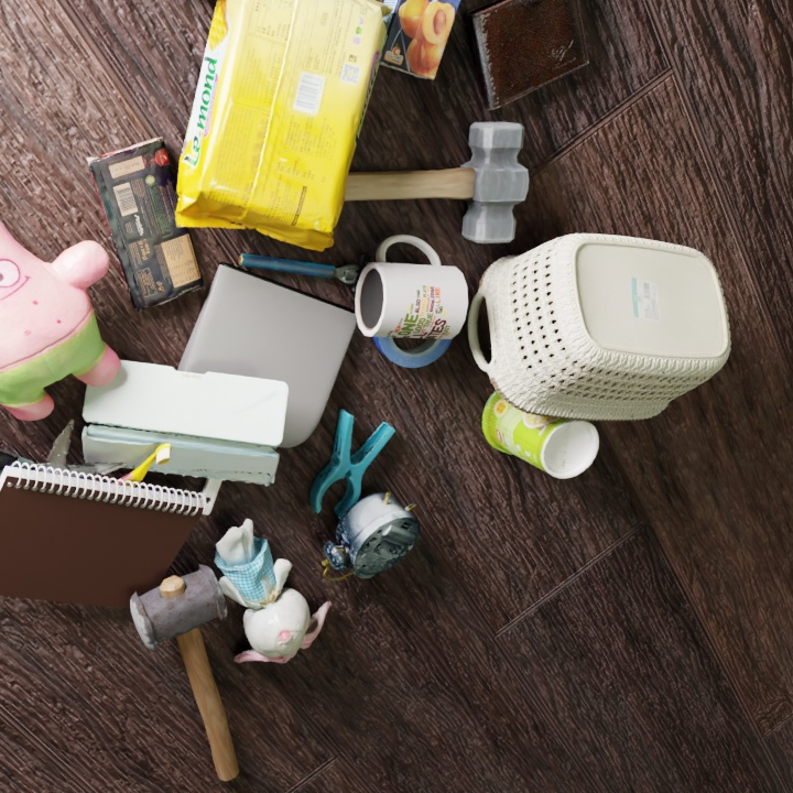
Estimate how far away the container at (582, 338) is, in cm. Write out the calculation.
Edge pixels: (466, 329), (729, 329)
Physical size ≈ 27.4 cm
Size in the image = 729 - 466 = 263 px
Focal length ≈ 1010 px
Depth = focal length * physical size / size in the image = 1010 * 27.4 / 263 = 105.2 cm
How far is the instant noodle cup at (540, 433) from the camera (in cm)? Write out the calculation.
Edge pixels: (481, 419), (596, 458)
Physical size ≈ 13.6 cm
Size in the image = sqrt((596 - 481)^2 + (458 - 419)^2) = 121 px
Depth = focal length * physical size / size in the image = 1010 * 13.6 / 121 = 113.5 cm
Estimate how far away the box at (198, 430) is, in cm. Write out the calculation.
Edge pixels: (82, 408), (284, 435)
Physical size ≈ 20.3 cm
Size in the image = sqrt((284 - 82)^2 + (435 - 408)^2) = 204 px
Depth = focal length * physical size / size in the image = 1010 * 20.3 / 204 = 100.5 cm
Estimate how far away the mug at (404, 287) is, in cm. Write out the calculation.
Edge pixels: (355, 288), (468, 288)
Physical size ≈ 11.4 cm
Size in the image = 468 - 355 = 113 px
Depth = focal length * physical size / size in the image = 1010 * 11.4 / 113 = 101.9 cm
